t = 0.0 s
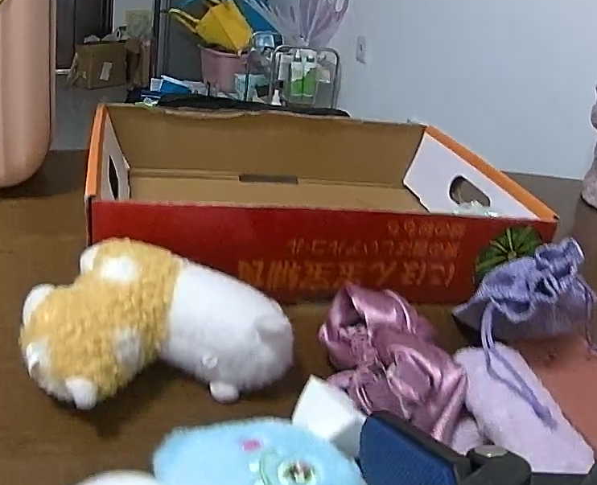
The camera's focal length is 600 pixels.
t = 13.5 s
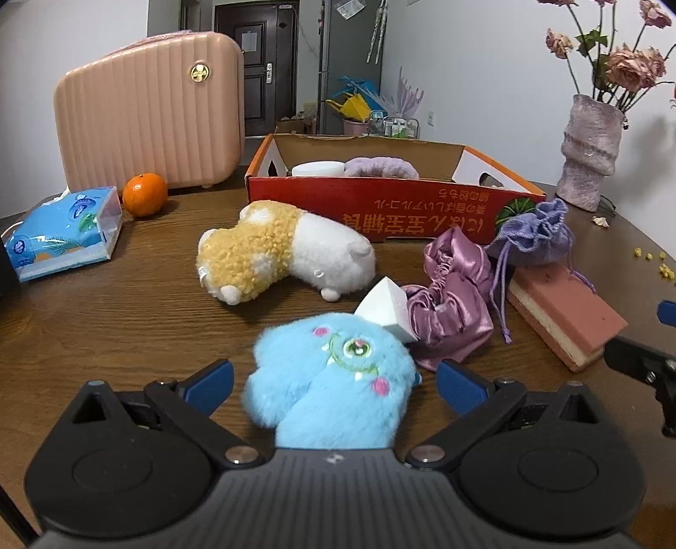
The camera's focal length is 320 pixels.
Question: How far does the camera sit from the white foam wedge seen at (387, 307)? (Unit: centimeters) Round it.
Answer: 17 centimetres.

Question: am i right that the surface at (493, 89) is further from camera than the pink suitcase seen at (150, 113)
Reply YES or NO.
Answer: YES.

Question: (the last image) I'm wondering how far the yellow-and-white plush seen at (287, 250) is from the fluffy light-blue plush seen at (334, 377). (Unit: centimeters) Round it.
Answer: 14 centimetres.

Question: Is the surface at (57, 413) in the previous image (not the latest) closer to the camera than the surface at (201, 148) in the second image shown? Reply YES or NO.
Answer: YES.

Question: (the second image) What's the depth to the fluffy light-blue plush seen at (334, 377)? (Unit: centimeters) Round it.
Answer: 12 centimetres.

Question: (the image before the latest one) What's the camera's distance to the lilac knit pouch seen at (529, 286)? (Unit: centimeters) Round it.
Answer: 29 centimetres.

